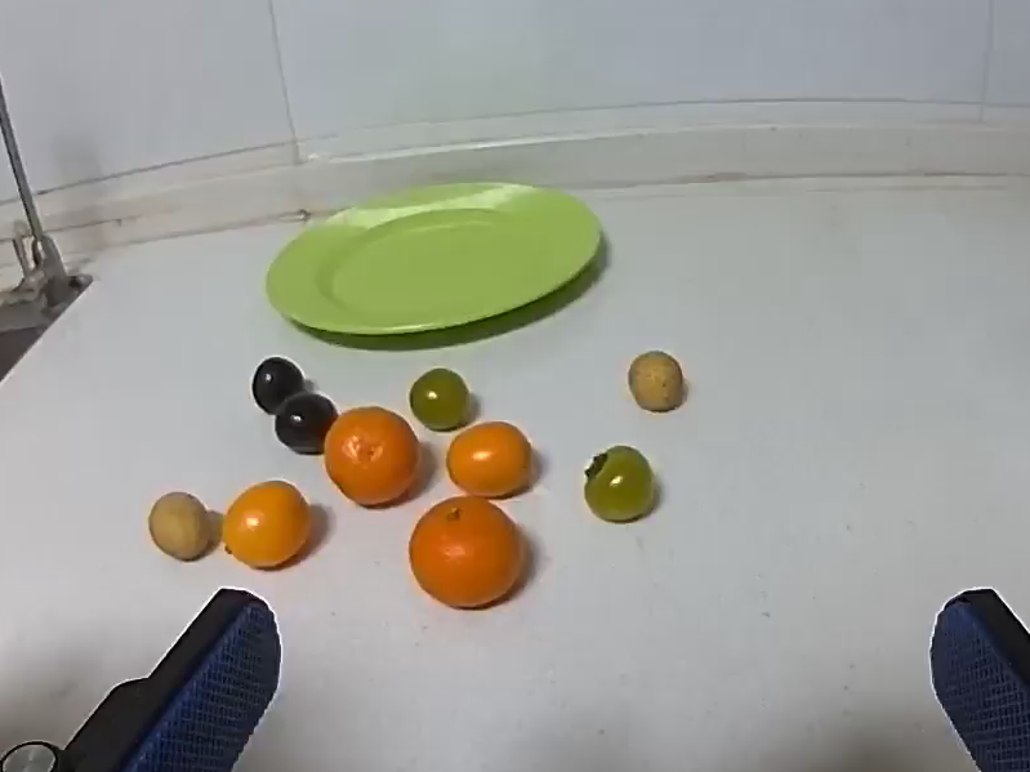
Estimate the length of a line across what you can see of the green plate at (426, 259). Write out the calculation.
Physical span: about 21.5 cm
Opposite edges: (267, 289), (598, 227)
Span in the image = sqrt((598 - 267)^2 + (289 - 227)^2) = 337 px
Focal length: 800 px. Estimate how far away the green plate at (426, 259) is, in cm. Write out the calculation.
Distance = focal length * physical span / span in the image = 800 * 21.5 / 337 = 51.0 cm
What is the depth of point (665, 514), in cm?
31.1
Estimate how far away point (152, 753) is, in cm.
6.8
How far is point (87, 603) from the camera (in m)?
0.270
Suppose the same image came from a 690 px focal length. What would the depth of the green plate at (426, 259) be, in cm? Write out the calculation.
Distance = focal length * physical span / span in the image = 690 * 21.5 / 337 = 44.0 cm
